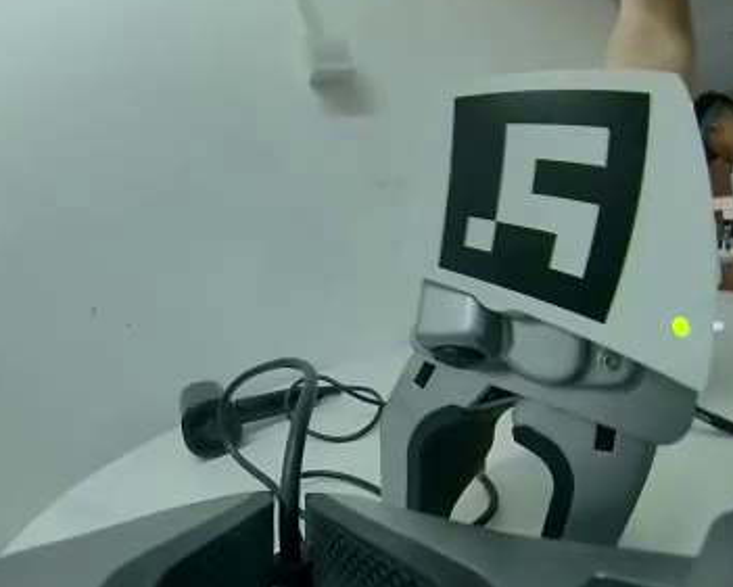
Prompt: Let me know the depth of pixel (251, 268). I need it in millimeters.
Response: Around 511 millimeters

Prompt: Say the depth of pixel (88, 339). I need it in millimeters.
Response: Around 390 millimeters

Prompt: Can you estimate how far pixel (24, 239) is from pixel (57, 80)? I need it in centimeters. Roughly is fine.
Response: Around 32 centimeters

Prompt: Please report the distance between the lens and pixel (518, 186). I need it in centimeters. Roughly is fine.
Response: Around 8 centimeters

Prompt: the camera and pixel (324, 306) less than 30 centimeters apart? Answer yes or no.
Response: No

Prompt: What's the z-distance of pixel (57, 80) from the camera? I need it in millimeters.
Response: Around 363 millimeters

